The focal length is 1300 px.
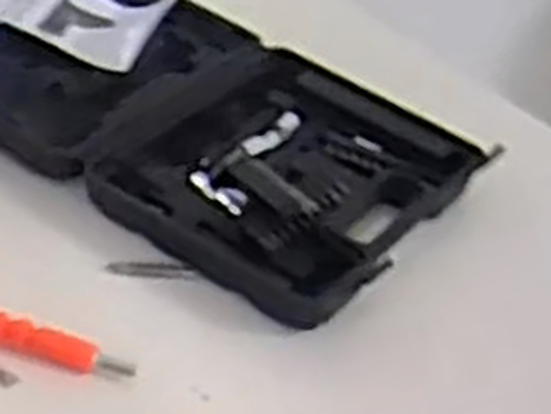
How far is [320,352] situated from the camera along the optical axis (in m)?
0.694

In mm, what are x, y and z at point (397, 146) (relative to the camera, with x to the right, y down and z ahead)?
(75, -37, 810)

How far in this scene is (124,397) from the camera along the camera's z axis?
2.133 feet

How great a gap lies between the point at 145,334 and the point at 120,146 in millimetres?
152

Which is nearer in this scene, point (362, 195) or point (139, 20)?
point (362, 195)

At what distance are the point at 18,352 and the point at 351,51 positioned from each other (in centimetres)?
37.3

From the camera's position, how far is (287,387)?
26.70 inches

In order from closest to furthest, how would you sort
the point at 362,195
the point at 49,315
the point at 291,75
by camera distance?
the point at 49,315
the point at 362,195
the point at 291,75

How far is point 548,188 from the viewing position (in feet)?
2.624

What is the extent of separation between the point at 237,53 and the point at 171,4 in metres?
0.056

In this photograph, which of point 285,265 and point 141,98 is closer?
point 285,265

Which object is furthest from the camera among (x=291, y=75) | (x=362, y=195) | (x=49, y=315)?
(x=291, y=75)

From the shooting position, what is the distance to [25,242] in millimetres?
701

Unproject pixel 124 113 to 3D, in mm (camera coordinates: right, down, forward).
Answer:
(-94, -57, 801)

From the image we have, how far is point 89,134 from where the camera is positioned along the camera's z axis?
0.784m

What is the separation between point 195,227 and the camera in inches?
28.92

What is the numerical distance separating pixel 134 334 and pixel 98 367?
31mm

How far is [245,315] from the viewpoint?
0.693 metres

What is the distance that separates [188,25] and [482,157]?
0.218 metres

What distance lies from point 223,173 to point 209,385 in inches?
5.94

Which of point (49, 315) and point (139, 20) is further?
point (139, 20)

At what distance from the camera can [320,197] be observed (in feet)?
2.505

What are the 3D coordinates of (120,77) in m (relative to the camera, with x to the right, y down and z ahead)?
(-0.098, -0.081, 0.815)
